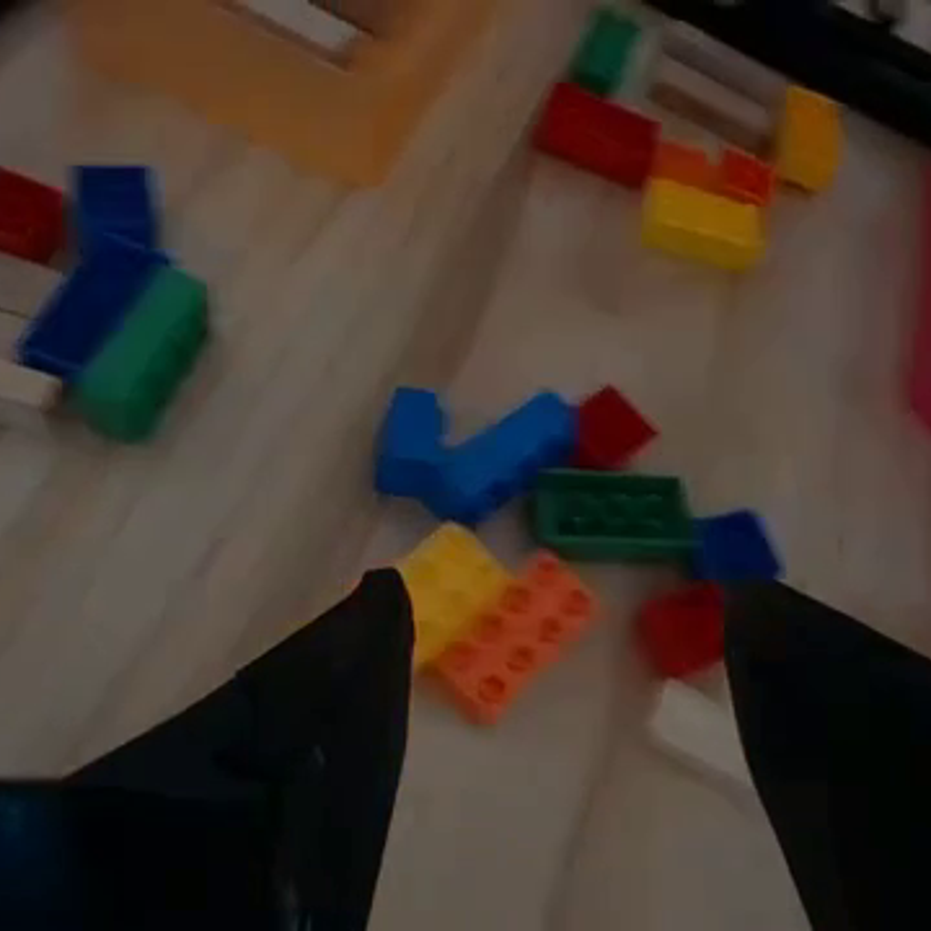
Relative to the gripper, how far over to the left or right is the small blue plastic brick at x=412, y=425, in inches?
I'd say 2 in to the left.
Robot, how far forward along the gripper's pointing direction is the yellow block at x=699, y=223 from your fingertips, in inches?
14 in.
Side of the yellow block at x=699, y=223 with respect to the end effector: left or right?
Hmm, right.
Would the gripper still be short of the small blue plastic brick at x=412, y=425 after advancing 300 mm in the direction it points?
No
